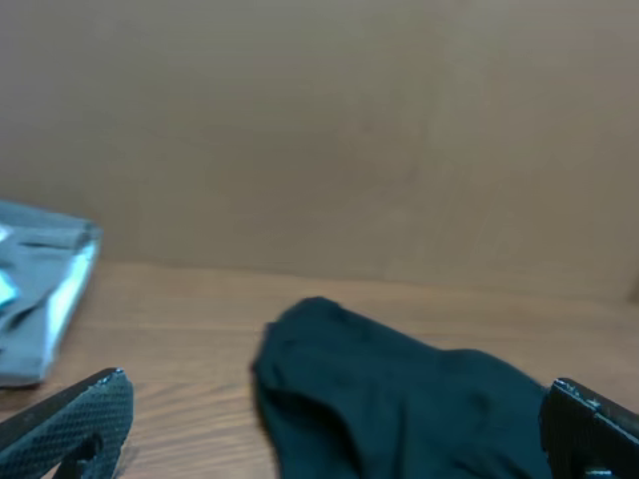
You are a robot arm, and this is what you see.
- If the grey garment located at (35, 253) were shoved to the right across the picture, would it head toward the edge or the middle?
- the middle
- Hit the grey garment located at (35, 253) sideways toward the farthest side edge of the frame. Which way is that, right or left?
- right
